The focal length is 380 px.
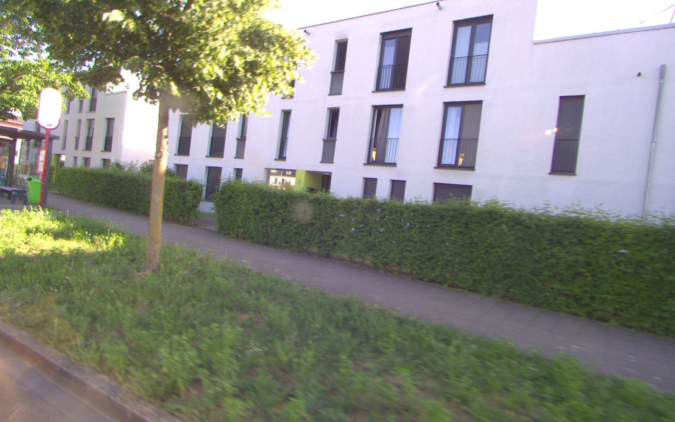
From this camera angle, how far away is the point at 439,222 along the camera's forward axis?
7347 mm

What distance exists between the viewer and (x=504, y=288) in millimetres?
6662

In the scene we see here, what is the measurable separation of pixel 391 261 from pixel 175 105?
5.03m

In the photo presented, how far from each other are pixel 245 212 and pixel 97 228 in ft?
11.5

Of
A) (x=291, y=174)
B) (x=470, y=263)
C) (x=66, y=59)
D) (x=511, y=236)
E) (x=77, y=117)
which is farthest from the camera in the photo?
(x=77, y=117)

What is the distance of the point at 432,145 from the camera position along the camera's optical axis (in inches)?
547

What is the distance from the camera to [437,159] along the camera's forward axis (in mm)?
13939

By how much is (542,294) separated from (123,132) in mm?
28019

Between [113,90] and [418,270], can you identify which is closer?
[113,90]

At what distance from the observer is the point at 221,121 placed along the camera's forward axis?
557cm

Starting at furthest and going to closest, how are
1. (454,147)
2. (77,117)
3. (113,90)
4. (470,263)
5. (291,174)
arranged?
(77,117), (291,174), (454,147), (470,263), (113,90)

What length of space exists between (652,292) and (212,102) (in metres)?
6.74

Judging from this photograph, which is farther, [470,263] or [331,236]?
[331,236]

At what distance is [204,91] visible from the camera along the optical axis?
4.78 m

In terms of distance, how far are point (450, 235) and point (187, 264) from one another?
4.82 meters

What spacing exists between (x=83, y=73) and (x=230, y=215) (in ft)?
19.8

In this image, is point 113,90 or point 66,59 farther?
point 113,90

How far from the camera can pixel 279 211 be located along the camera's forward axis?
10033mm

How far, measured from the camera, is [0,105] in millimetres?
21109

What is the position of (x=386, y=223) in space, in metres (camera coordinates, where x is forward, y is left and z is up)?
(8.13, -1.06, -0.27)

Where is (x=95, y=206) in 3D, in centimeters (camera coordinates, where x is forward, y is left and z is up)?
(1600, 998, 16)

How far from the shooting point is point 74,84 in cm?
495

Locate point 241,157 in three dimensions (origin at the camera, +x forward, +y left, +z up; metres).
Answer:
(19.78, 4.94, 2.66)
